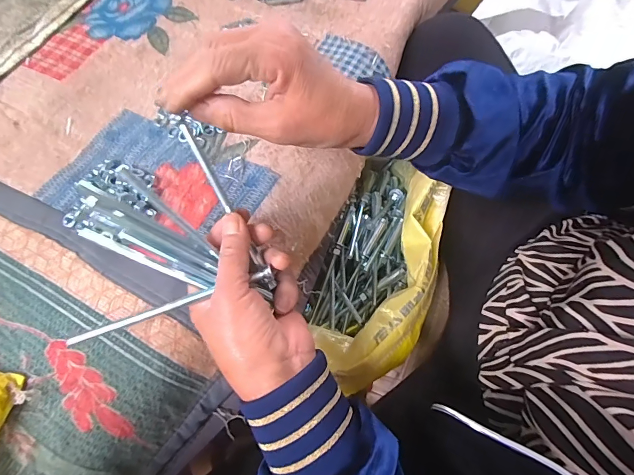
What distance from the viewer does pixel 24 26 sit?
44.7 cm

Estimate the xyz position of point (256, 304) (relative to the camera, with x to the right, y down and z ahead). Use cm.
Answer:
(-3.8, 4.2, 24.7)

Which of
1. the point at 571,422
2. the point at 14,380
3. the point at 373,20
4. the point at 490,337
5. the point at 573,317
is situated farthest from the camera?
the point at 373,20

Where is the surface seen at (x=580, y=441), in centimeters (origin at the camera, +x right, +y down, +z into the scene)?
(14.4, 11.1, 21.3)

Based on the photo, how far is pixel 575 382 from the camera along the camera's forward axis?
224 mm

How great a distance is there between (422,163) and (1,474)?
0.373m

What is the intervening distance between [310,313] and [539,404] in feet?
0.817

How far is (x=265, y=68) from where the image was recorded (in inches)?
9.00

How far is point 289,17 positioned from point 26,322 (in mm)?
406

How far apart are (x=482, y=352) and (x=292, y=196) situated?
0.216 metres

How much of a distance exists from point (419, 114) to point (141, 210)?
248 millimetres

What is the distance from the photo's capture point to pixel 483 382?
0.312 metres

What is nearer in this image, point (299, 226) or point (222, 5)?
point (299, 226)

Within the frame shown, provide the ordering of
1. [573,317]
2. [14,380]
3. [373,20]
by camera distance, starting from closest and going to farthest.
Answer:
[573,317] → [14,380] → [373,20]

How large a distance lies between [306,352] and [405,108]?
18.2cm

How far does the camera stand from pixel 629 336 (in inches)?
8.56

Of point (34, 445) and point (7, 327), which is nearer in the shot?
point (34, 445)

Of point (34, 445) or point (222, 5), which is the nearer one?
point (34, 445)

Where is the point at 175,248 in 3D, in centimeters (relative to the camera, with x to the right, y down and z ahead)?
(-9.5, 0.8, 26.3)

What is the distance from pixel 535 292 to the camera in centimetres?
33.1

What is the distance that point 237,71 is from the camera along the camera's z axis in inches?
8.94

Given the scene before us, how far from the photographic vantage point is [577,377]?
225mm

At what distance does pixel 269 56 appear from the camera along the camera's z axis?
0.226m
